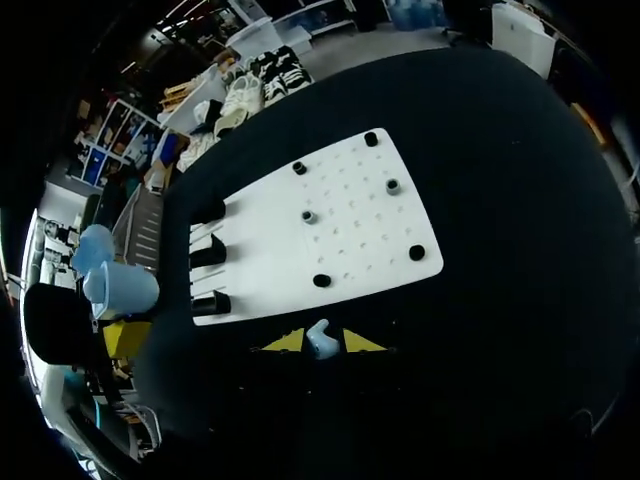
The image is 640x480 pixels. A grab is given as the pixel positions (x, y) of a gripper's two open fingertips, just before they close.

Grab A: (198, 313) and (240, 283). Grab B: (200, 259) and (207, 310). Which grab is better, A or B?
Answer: A

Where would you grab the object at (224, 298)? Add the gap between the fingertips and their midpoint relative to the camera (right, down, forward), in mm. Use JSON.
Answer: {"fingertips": [[202, 320], [238, 287]], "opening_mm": 79, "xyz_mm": [-121, 62, 214]}

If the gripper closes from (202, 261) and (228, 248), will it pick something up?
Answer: No

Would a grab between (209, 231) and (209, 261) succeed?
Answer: No

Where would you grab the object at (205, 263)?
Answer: [[196, 273], [238, 240]]

